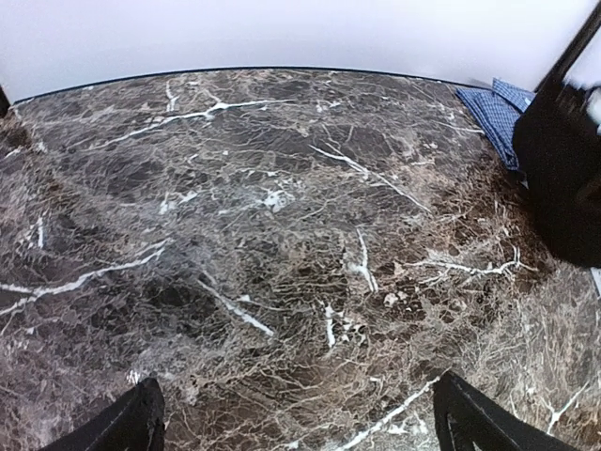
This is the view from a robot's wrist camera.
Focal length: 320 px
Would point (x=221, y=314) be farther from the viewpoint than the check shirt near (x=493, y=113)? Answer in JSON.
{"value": false}

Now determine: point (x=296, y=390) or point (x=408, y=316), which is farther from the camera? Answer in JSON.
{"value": "point (x=408, y=316)"}

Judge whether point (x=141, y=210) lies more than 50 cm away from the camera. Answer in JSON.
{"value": false}

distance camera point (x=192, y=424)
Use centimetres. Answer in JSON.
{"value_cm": 22.5}

